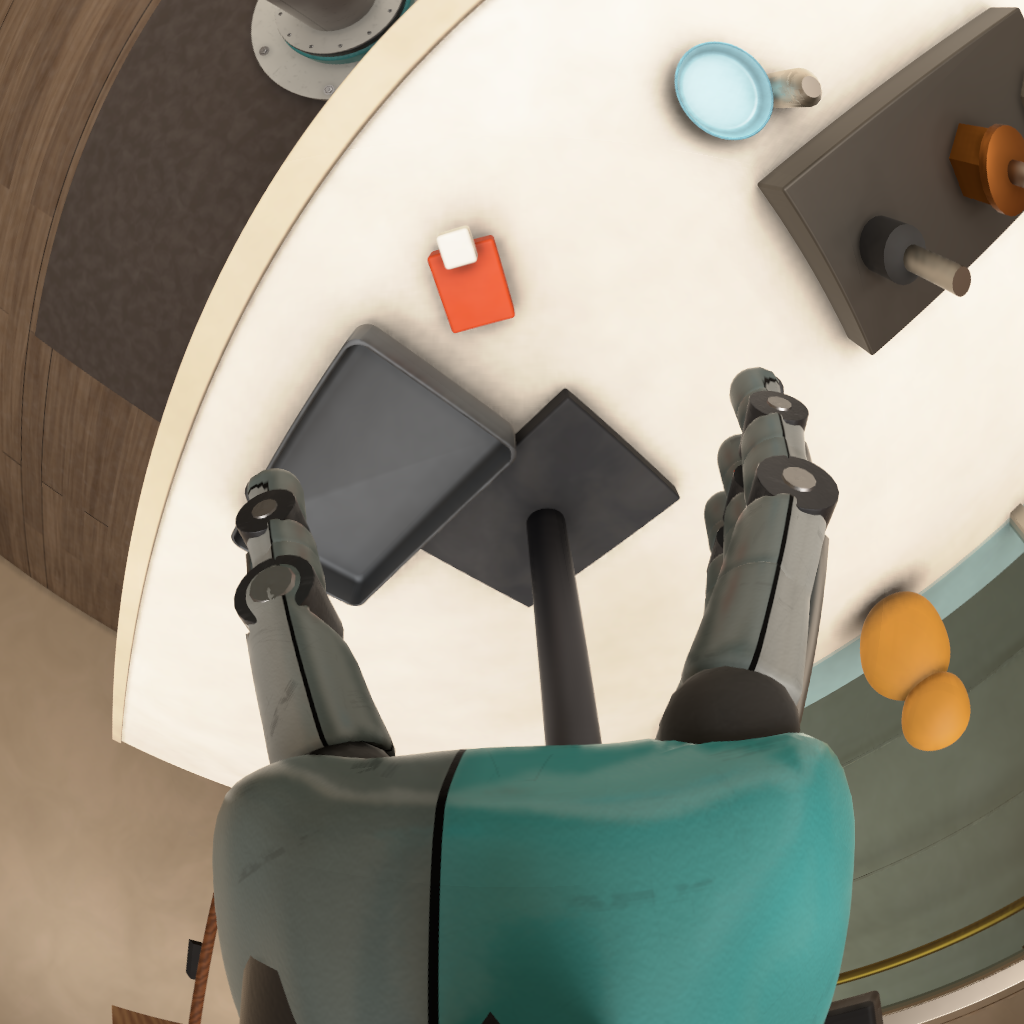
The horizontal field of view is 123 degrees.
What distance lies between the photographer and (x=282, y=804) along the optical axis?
0.036 meters

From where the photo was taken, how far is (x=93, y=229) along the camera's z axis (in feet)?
2.727

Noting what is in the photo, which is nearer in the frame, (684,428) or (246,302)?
(246,302)

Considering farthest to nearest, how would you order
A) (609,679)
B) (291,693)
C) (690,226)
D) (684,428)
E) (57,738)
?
(57,738) > (609,679) > (684,428) > (690,226) > (291,693)

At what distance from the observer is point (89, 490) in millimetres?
1454

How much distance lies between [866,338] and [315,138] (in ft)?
1.096

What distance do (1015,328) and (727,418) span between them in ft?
1.066

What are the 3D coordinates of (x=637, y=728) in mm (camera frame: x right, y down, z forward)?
(185, 320, 640)

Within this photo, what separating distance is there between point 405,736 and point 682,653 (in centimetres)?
40.3

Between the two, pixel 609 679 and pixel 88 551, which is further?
pixel 88 551

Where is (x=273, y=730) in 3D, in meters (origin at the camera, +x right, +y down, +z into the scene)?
(-0.036, 0.033, 0.060)

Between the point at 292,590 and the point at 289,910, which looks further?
the point at 292,590

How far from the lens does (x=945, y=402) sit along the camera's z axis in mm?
287

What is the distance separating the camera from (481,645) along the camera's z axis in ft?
1.529

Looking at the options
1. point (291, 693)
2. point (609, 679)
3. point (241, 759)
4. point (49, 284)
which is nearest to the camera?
point (291, 693)

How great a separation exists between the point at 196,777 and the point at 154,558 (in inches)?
104.16

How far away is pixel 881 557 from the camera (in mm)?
416

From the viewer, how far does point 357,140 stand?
182 mm

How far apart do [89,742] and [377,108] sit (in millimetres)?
3039

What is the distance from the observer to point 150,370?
116.4 cm

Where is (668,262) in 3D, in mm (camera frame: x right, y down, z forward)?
(88, -140, 233)

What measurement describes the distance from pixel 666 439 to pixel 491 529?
138mm

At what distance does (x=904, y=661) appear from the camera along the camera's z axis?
1.284 feet
